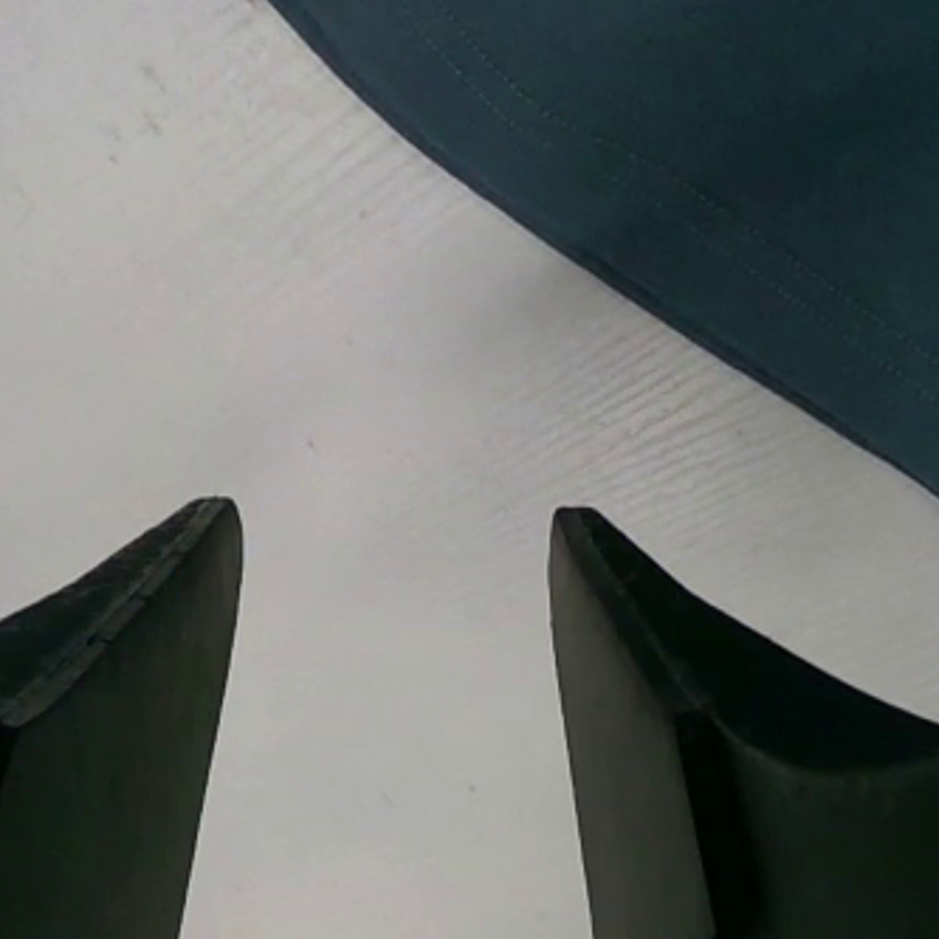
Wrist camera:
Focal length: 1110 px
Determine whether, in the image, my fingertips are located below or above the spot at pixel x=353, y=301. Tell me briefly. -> In the image, the fingertips are below the spot at pixel x=353, y=301.
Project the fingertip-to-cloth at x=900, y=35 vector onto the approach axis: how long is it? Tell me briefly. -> 0.094 m forward.
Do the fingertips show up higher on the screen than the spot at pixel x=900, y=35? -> No.
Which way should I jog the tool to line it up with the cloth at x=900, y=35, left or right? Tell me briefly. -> The cloth at x=900, y=35? right.
